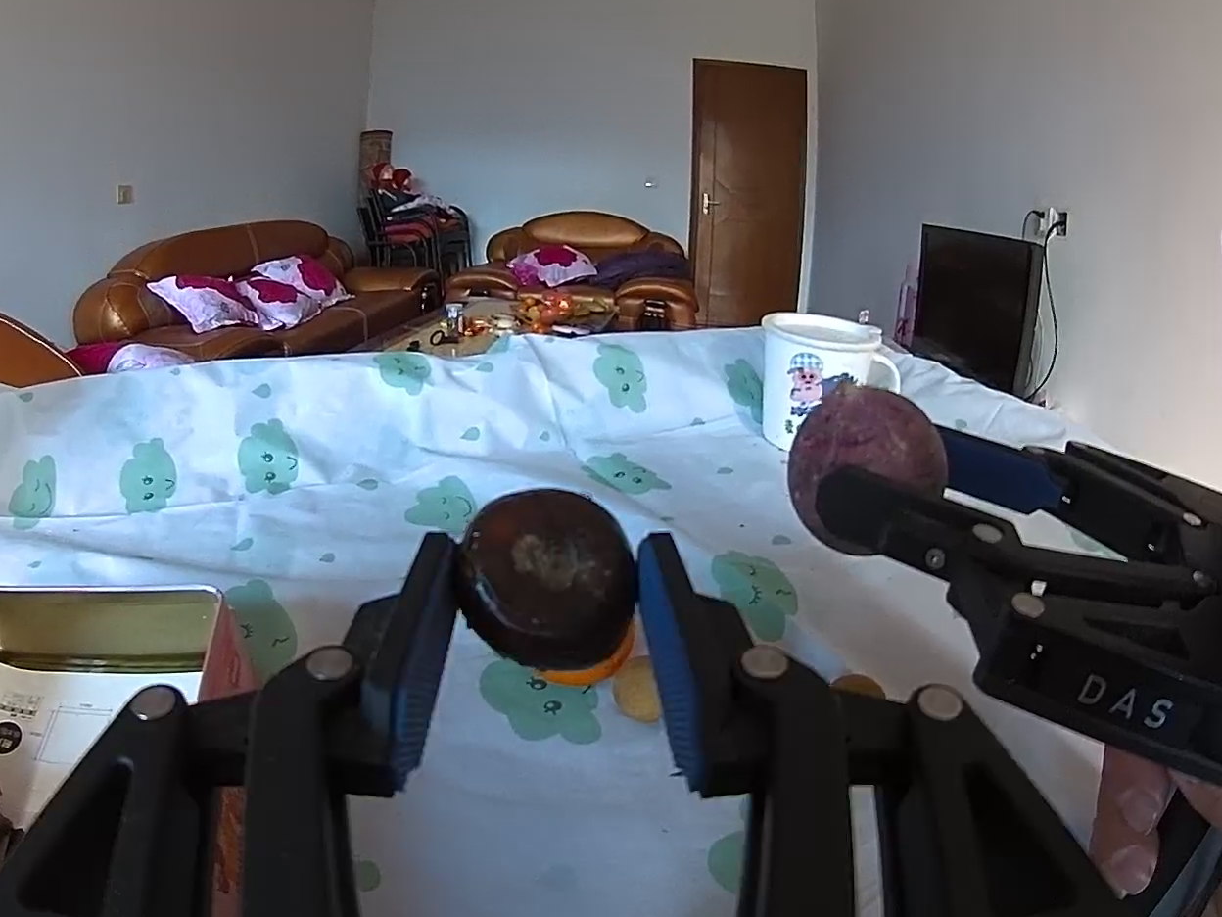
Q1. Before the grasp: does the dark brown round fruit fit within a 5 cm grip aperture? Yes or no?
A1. Yes

